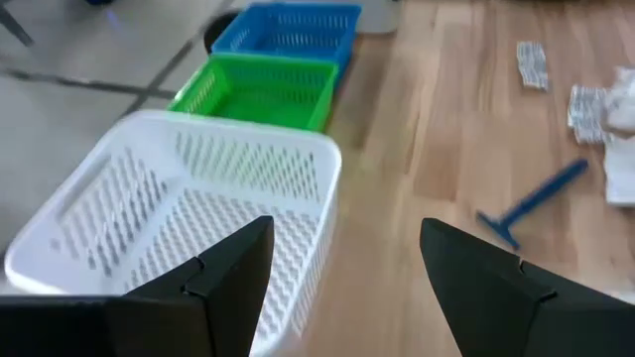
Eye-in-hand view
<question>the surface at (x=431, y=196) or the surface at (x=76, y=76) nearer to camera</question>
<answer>surface at (x=431, y=196)</answer>
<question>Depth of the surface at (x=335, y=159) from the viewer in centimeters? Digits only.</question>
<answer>21.4</answer>
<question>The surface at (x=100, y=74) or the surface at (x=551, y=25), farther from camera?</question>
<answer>surface at (x=100, y=74)</answer>
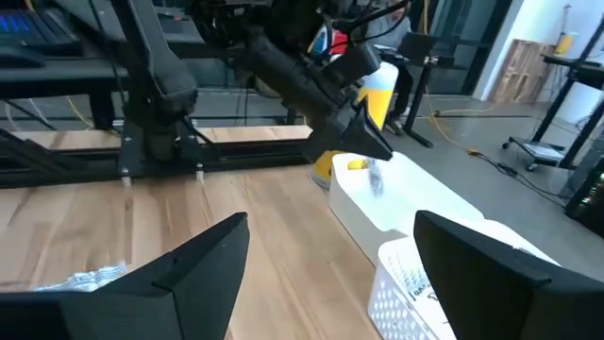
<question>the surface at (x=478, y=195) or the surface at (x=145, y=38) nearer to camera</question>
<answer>surface at (x=145, y=38)</answer>
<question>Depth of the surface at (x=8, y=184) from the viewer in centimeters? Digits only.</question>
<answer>41.4</answer>
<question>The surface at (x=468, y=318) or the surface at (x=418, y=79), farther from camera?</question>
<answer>surface at (x=418, y=79)</answer>
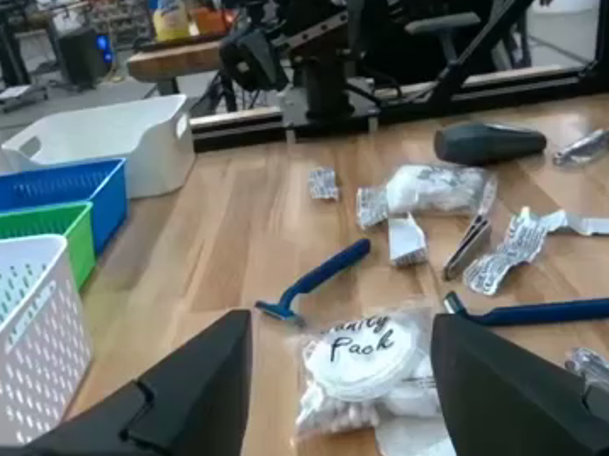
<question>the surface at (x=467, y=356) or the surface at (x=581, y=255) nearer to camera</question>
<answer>surface at (x=467, y=356)</answer>
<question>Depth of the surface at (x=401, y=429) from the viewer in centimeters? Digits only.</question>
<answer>25.0</answer>
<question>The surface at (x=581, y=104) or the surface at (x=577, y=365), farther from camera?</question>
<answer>surface at (x=581, y=104)</answer>
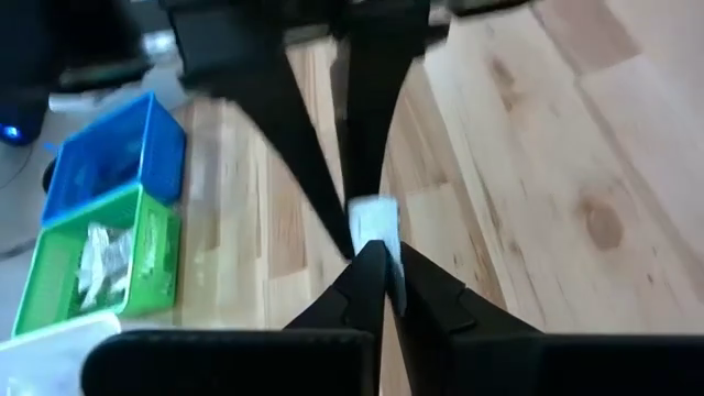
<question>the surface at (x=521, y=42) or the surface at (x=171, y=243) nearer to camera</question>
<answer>surface at (x=521, y=42)</answer>
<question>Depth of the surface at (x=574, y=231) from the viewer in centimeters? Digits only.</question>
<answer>21.0</answer>
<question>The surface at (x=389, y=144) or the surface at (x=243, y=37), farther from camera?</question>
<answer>surface at (x=389, y=144)</answer>
